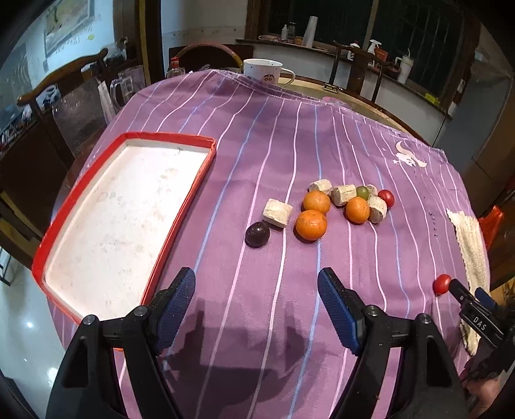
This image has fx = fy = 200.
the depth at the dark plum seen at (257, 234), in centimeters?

20.8 centimeters

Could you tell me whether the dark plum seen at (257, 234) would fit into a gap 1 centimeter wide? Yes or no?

no

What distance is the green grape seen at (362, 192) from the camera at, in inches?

10.1 inches

